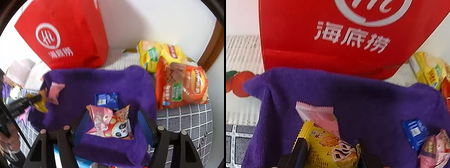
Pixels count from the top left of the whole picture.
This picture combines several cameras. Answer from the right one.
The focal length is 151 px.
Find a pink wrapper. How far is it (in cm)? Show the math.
Location: (318, 114)
Edges: (296, 103), (338, 123)
Apparent size = √((338 - 296)² + (123 - 103)²) = 47 px
Actual size ≈ 5.9 cm
Distance = focal length · actual size / apparent size = 151 · 5.9 / 47 = 19.0 cm
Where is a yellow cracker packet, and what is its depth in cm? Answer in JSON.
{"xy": [330, 161], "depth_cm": 9.7}
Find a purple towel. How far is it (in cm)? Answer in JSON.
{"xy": [357, 100], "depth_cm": 22.2}
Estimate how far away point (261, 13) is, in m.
0.126
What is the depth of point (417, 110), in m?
0.250
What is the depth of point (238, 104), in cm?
18.1
